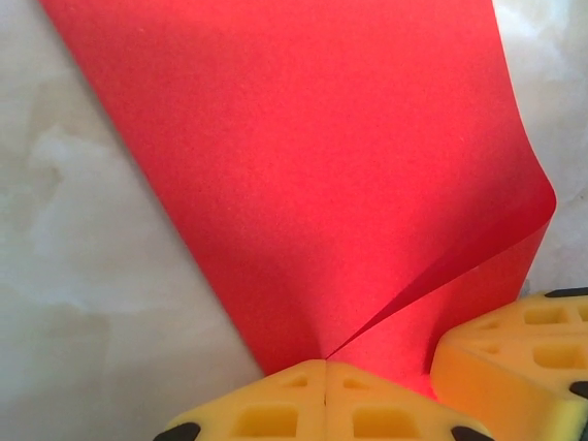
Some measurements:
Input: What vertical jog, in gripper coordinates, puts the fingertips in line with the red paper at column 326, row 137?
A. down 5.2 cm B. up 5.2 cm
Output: B. up 5.2 cm
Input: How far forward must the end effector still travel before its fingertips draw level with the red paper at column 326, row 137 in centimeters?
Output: 1.7 cm
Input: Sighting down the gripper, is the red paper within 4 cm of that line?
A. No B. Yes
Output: A. No
